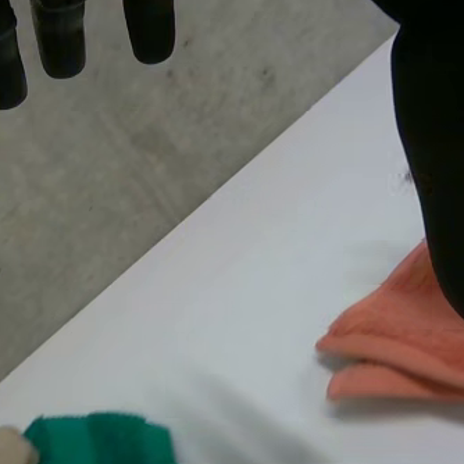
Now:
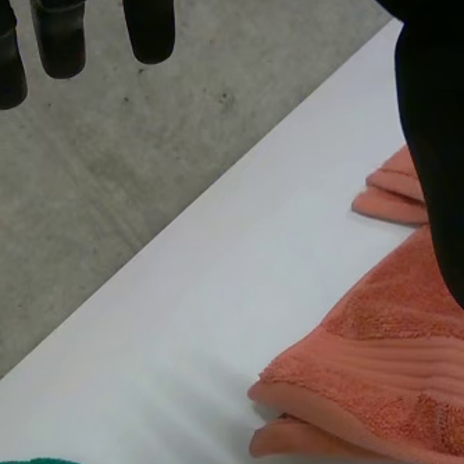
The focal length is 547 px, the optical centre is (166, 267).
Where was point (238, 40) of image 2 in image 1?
[280, 18]
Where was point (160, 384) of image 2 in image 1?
[215, 344]
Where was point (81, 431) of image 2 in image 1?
[134, 389]
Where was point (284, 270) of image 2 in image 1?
[337, 236]
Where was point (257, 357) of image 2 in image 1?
[318, 316]
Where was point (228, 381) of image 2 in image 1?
[289, 338]
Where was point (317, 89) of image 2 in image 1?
[355, 70]
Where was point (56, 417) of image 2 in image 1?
[105, 378]
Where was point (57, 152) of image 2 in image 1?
[102, 123]
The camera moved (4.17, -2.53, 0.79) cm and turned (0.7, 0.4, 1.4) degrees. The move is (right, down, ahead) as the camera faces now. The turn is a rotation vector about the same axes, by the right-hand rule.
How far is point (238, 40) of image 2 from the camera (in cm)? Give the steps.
Same point in image 1: (280, 18)
Lens distortion: small
Without the rotation = (280, 18) rotated by (-0.7, -0.4, -1.4) degrees = (269, 24)
Disparity in x = 269 - 238 = 31 px
Pixels from centre = 269 - 166 = 103 px
Depth = (focal length * move right - pixels from centre * move ahead) / disparity = (547 * 4.17 - 103 * 0.79) / 31 = (2280.99 - 81.37) / 31 = 2199.62 / 31 = 71.0 cm
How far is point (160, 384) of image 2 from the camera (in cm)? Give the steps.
Same point in image 1: (215, 344)
Lens distortion: small
Without the rotation = (215, 344) rotated by (-0.7, -0.4, -1.4) degrees = (213, 350)
Disparity in x = 213 - 160 = 53 px
Pixels from centre = 213 - 166 = 47 px
Depth = (focal length * move right - pixels from centre * move ahead) / disparity = (547 * 4.17 - 47 * 0.79) / 53 = (2280.99 - 37.13) / 53 = 2243.86 / 53 = 42.3 cm
